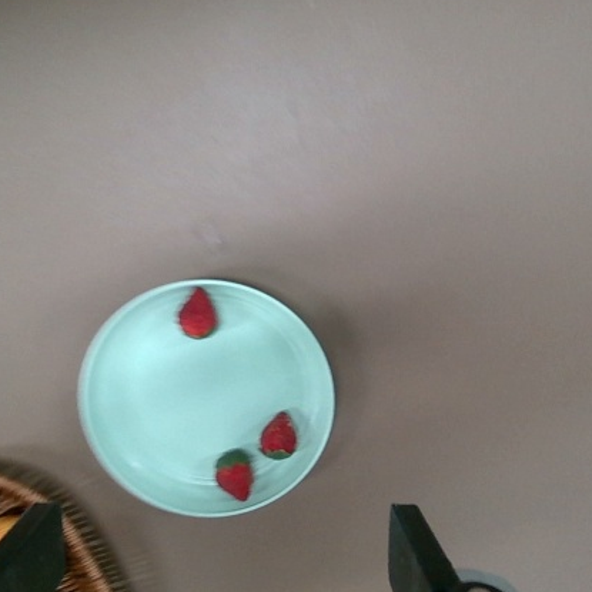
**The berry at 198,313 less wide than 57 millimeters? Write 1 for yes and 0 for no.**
1

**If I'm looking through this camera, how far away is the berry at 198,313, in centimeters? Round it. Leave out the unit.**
42

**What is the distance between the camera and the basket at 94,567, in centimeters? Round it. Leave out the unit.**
45

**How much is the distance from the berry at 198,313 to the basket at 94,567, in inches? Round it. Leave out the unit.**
9

